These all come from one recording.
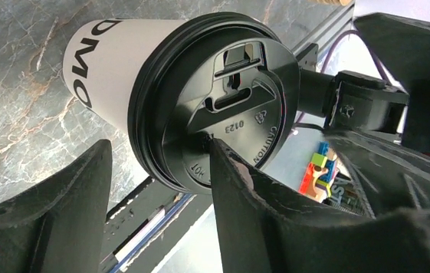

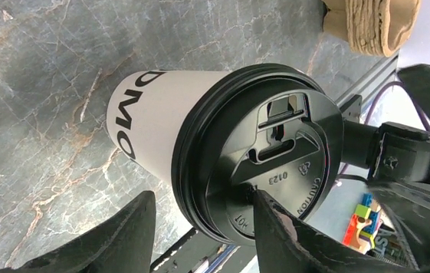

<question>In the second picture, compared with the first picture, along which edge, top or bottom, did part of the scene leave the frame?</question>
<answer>Bottom</answer>
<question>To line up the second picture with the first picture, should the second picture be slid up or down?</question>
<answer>Up</answer>
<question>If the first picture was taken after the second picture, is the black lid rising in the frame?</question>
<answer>Yes</answer>
